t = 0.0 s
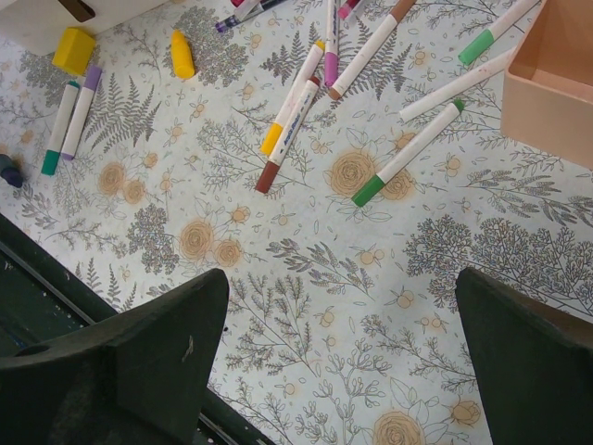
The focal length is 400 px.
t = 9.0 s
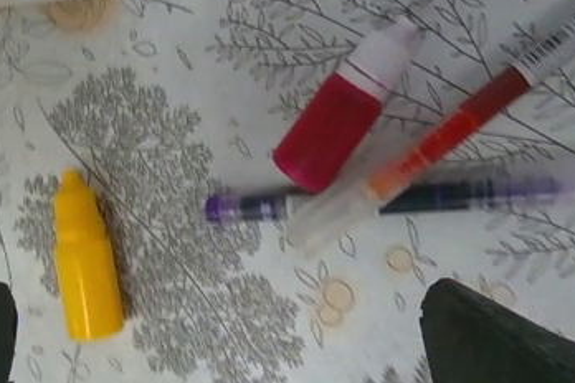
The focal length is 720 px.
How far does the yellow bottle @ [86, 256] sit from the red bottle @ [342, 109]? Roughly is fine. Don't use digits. ten centimetres
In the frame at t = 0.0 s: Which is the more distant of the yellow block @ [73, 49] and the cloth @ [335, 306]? the yellow block
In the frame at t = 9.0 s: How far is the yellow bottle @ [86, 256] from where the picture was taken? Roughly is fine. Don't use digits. twenty-five centimetres
